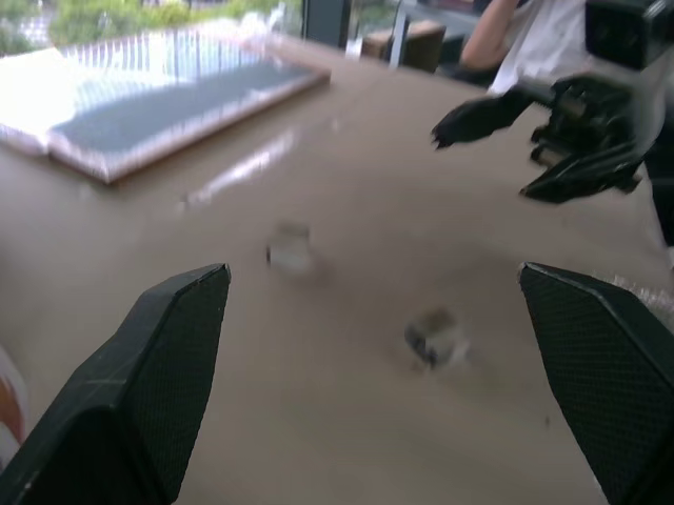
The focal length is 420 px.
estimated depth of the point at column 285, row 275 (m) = 0.31
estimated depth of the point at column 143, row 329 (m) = 0.07
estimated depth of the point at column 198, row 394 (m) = 0.08
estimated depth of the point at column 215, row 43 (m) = 0.72
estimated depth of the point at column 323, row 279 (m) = 0.31
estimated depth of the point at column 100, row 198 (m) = 0.35
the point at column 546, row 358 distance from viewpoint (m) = 0.09
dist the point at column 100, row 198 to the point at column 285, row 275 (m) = 0.18
